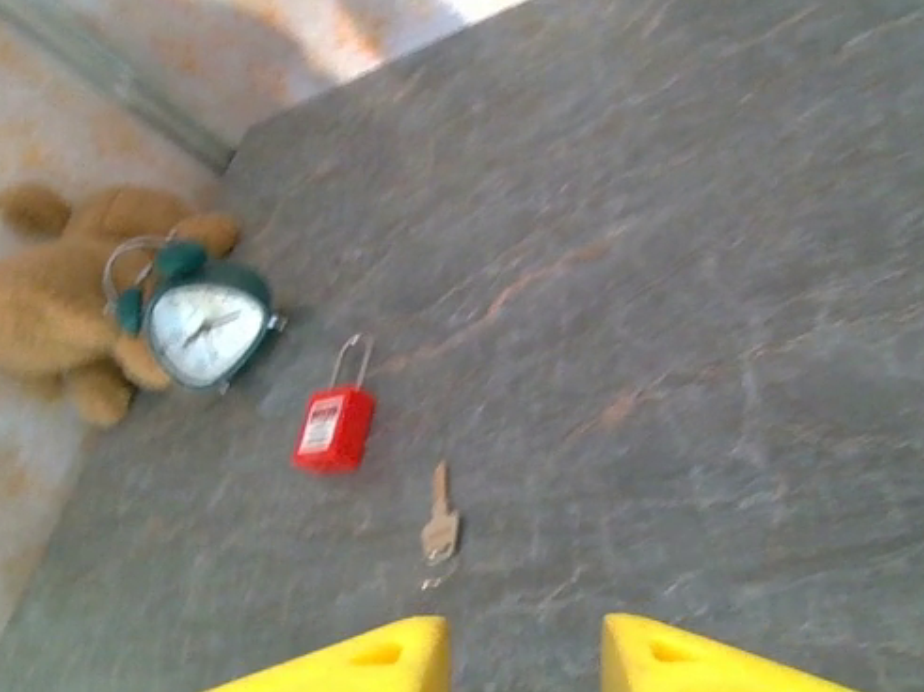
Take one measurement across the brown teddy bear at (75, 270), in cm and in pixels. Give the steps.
Actual size ≈ 19.3 cm
Endpoints: (23, 383), (114, 188)
Size in the image = √((114 - 23)² + (383 - 188)²) = 215 px
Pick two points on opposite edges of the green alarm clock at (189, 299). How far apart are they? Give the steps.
Actual size ≈ 7.7 cm
Endpoints: (147, 342), (227, 262)
Size in the image = √((227 - 147)² + (342 - 262)²) = 113 px
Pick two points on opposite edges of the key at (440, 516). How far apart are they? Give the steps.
Actual size ≈ 5.2 cm
Endpoints: (440, 461), (440, 561)
Size in the image = 561 - 461 = 100 px
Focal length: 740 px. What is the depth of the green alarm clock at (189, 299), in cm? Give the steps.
Depth = focal length × actual size / size in the image = 740 × 7.7 / 113 = 50.4 cm
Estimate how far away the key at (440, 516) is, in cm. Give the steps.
Depth = focal length × actual size / size in the image = 740 × 5.2 / 100 = 38.5 cm
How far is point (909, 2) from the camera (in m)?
0.34
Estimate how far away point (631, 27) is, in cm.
45.8
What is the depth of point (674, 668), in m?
0.07
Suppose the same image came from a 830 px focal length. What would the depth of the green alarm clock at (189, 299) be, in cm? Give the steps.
Depth = focal length × actual size / size in the image = 830 × 7.7 / 113 = 56.6 cm
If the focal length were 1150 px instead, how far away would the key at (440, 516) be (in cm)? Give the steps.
Depth = focal length × actual size / size in the image = 1150 × 5.2 / 100 = 59.8 cm
